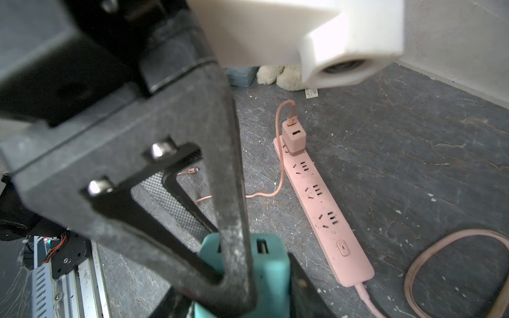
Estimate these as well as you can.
Operator: Looking at the pink power strip near [347, 259], how wide is it? Tell me briefly.
Robot: Roughly 4.7 centimetres.
Operator: From where this photo was taken, how far away is the rounded teal adapter cube near [271, 261]? Tell me briefly.
Robot: 7.1 centimetres.
